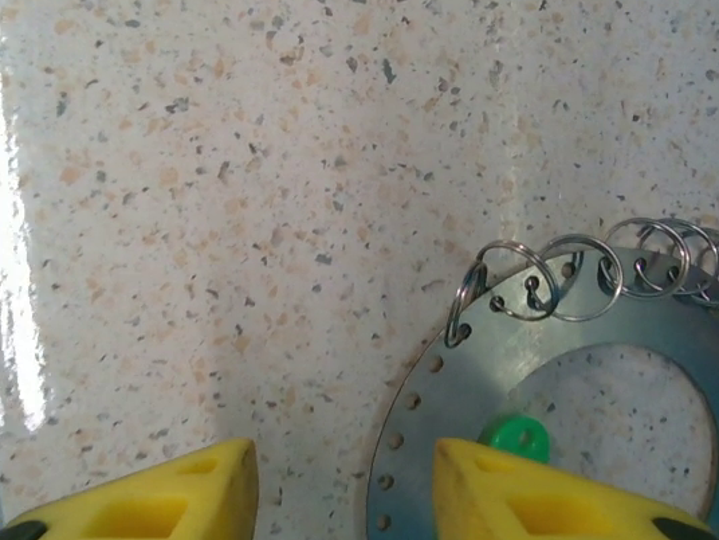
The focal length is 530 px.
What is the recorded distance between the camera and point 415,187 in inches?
5.23

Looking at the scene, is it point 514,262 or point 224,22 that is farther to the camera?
point 514,262

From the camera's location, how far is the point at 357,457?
13.8 centimetres

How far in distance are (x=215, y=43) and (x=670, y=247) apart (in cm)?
13.7

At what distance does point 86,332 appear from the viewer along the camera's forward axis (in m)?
0.116

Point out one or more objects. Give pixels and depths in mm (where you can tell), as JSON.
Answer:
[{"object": "keyring", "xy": [463, 308]}, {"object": "table", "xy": [240, 143], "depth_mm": 120}]

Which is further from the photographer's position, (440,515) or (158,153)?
(158,153)

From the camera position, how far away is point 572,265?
14.7 cm

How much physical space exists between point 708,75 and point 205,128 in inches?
5.51

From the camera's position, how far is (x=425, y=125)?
13.2 cm

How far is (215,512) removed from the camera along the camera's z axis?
0.066 metres

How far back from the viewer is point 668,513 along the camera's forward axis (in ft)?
0.216

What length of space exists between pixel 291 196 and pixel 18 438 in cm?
8.4

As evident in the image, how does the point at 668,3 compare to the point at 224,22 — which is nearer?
the point at 224,22

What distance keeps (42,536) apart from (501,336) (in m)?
0.113

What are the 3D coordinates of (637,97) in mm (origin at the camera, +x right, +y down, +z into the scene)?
(76, -47, 147)

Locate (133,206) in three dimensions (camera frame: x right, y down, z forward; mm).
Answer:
(-51, -14, 116)

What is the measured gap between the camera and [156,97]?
114 mm
